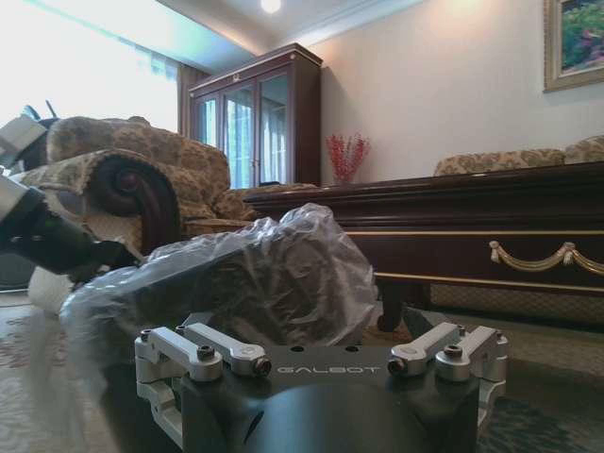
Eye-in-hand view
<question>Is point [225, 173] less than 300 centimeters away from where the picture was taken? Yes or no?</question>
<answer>yes</answer>
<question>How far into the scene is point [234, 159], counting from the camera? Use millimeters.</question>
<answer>Roughly 3784 millimeters from the viewpoint.</answer>
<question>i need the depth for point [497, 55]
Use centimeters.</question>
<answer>About 263.3 centimeters.</answer>
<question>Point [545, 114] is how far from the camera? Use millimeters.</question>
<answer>Estimated at 2454 millimeters.</answer>
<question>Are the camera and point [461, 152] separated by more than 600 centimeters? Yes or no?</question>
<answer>no</answer>
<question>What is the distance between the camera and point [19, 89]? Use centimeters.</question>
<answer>About 309.0 centimeters.</answer>
